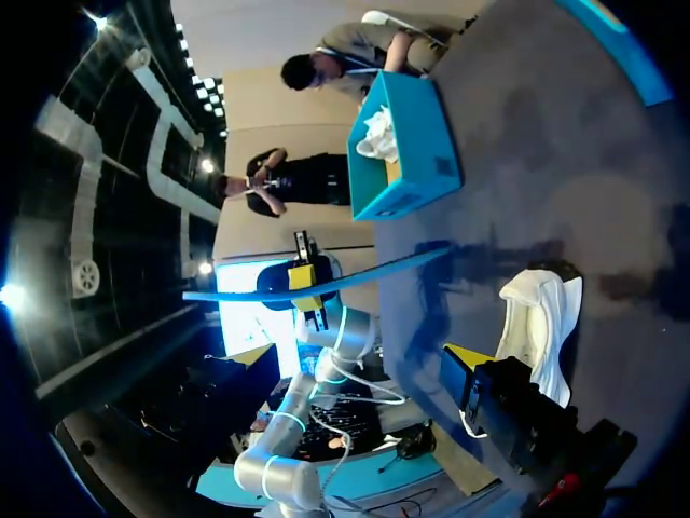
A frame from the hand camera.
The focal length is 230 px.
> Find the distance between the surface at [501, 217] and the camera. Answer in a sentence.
The camera depth at the surface at [501, 217] is 12.9 inches.
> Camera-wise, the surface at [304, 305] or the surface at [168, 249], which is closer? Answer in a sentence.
Of the surface at [304, 305] and the surface at [168, 249], the one in front from the camera's view is the surface at [304, 305].
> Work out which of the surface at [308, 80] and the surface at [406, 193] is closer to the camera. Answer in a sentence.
Between the surface at [308, 80] and the surface at [406, 193], the one that comes first in depth is the surface at [406, 193].
